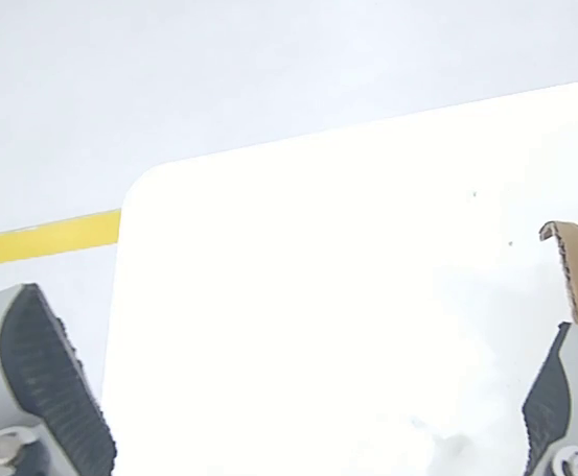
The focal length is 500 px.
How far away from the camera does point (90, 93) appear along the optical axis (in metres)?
1.61

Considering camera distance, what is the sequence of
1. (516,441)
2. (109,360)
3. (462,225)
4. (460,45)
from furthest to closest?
(460,45) > (109,360) > (462,225) > (516,441)

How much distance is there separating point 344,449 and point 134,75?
1.45 m

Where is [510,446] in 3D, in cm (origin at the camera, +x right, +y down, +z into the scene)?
(16.6, 15.5, 35.0)

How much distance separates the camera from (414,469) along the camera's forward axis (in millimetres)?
366

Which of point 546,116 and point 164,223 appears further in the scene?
point 164,223

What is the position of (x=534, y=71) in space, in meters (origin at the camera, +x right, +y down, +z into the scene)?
(0.553, -0.375, 1.146)

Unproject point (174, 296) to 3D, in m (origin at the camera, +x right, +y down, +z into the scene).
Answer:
(-0.115, 0.059, 0.502)

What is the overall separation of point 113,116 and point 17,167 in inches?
14.26

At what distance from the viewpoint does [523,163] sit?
1.410ft

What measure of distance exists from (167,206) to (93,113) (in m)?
1.18

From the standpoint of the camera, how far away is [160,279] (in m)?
0.52

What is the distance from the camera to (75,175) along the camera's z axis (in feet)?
4.93

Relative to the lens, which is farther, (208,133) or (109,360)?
(208,133)

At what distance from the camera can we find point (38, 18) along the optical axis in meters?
1.85

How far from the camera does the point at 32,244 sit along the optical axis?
1467mm

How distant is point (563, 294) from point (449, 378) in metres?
0.11

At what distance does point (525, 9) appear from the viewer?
1.21 m

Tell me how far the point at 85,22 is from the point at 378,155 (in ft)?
5.25

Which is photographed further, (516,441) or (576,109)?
(576,109)

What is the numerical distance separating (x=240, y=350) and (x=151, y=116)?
3.874 ft

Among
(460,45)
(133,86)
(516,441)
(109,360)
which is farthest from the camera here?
(133,86)

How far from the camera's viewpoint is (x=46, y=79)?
170.8 centimetres
